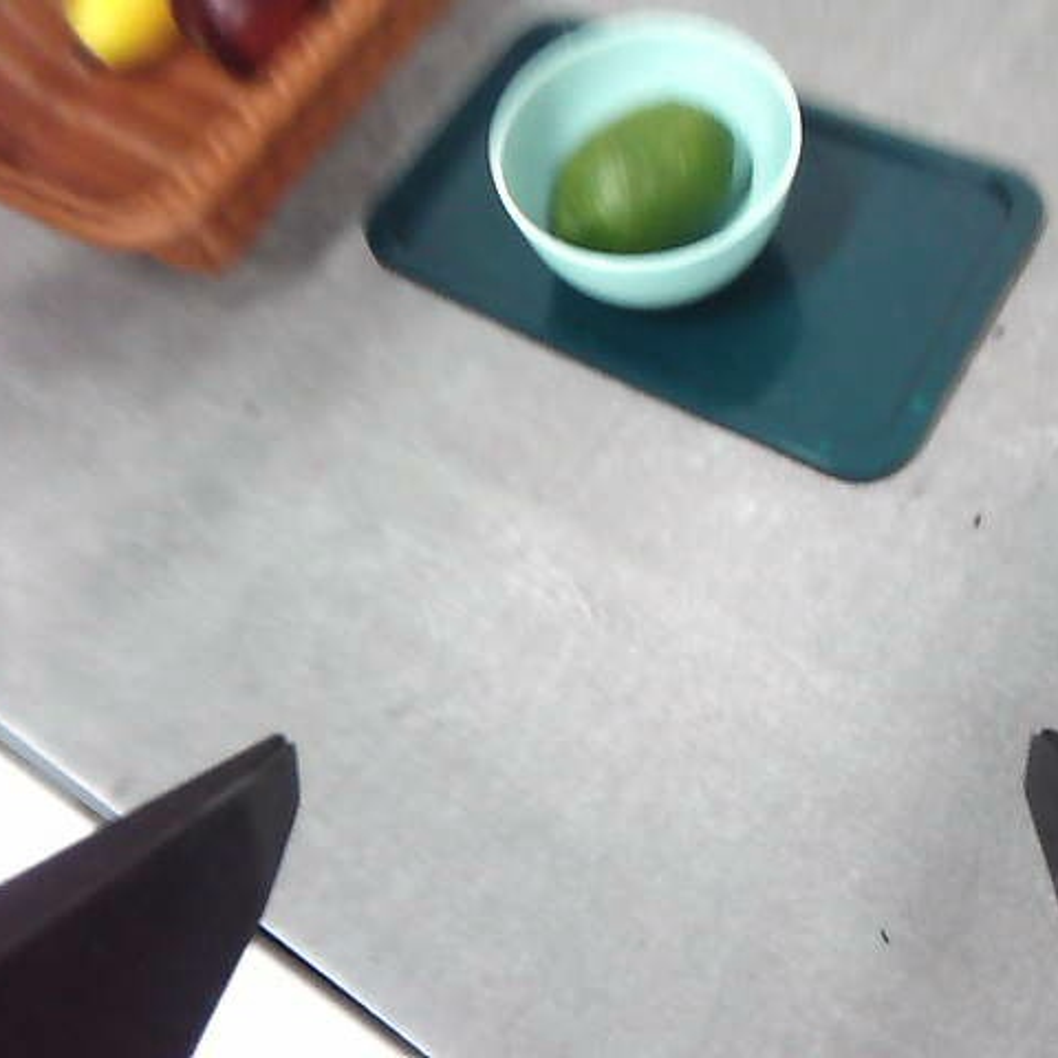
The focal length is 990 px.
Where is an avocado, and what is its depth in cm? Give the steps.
Location: (644, 179)
Endpoints: (549, 199), (738, 161)
Apparent size = √((738 - 549)² + (199 - 161)²) = 193 px
Real size ≈ 7.7 cm
Distance from the camera = focal length · real size / apparent size = 990 · 7.7 / 193 = 39.5 cm
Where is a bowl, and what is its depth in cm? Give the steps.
Location: (530, 113)
Endpoints: (534, 247), (772, 57)
Apparent size = √((772 - 534)² + (247 - 57)²) = 305 px
Real size ≈ 12.1 cm
Distance from the camera = focal length · real size / apparent size = 990 · 12.1 / 305 = 39.3 cm
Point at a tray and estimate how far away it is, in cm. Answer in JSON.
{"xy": [909, 289], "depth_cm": 41.3}
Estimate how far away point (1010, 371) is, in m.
0.397
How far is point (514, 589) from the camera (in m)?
0.379
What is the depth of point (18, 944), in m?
0.078
